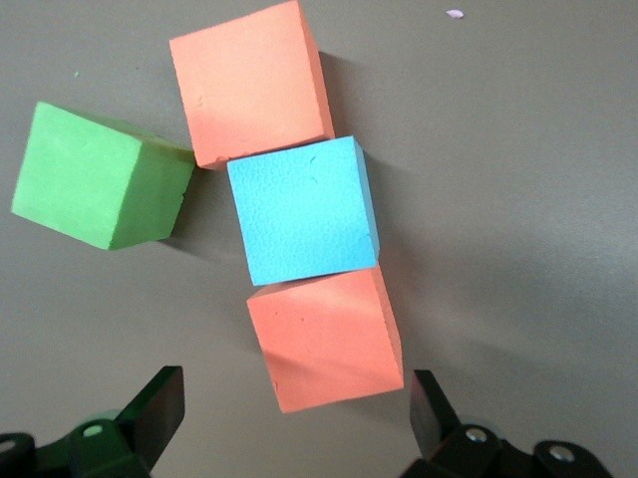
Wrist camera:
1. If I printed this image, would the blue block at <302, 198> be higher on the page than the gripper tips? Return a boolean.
True.
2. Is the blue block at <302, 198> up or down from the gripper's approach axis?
Up.
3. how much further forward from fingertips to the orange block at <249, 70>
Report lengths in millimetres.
21 mm.
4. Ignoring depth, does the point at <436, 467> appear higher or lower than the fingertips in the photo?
Lower.
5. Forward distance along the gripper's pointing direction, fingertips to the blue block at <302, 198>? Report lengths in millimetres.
18 mm.
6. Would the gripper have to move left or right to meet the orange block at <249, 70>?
Left.
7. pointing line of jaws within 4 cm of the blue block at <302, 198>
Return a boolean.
False
